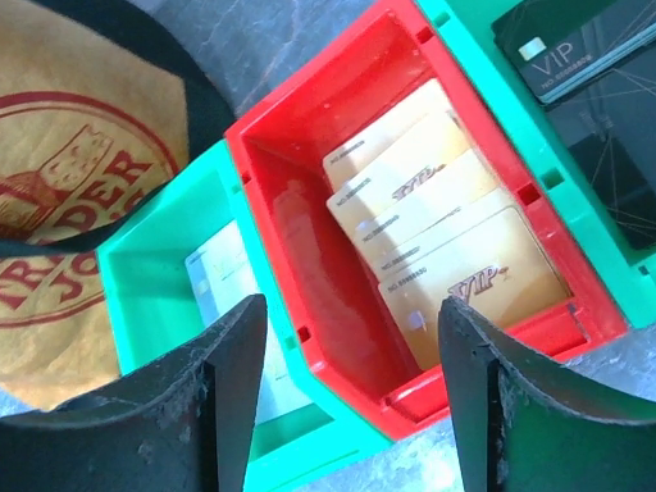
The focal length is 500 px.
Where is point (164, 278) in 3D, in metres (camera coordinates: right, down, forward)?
(-0.109, 0.022, 0.342)

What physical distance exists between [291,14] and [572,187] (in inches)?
11.11

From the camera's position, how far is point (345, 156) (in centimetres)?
30.4

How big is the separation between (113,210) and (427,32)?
0.697ft

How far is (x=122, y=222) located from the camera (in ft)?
0.982

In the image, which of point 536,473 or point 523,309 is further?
point 523,309

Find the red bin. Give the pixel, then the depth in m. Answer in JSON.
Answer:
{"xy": [303, 240], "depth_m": 0.261}

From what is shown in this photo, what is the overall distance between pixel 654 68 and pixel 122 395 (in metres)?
0.256

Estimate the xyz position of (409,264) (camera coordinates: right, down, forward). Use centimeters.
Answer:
(4.5, 1.0, 27.2)

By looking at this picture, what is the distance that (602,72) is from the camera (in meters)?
0.235

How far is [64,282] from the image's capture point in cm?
32.8

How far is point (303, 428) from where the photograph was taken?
0.307 meters

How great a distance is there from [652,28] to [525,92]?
0.061 m

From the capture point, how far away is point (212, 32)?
42.9 cm

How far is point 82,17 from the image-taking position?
0.786 feet

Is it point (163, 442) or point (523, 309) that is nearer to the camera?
point (163, 442)

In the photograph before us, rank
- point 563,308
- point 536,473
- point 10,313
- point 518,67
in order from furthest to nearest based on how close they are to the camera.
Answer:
point 10,313 → point 518,67 → point 563,308 → point 536,473

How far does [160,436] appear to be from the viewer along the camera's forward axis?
71mm
